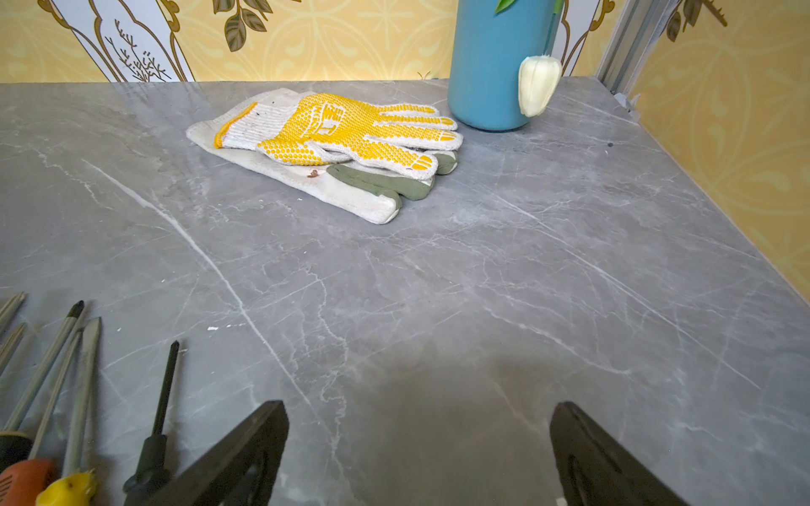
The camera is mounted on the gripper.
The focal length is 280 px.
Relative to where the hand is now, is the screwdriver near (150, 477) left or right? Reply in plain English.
The screwdriver near (150, 477) lies to the gripper's left.
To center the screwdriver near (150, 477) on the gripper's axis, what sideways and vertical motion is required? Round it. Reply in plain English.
To line the gripper up with the screwdriver near (150, 477) in its own frame, it should move 12 cm left and 5 cm down.
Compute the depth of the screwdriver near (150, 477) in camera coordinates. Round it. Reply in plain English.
The camera's distance to the screwdriver near (150, 477) comes out to 13 cm.
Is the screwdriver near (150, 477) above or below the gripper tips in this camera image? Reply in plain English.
In the camera image, the screwdriver near (150, 477) is below the gripper tips.
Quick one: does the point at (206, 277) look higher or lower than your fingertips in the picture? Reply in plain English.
The point at (206, 277) is higher in the picture.
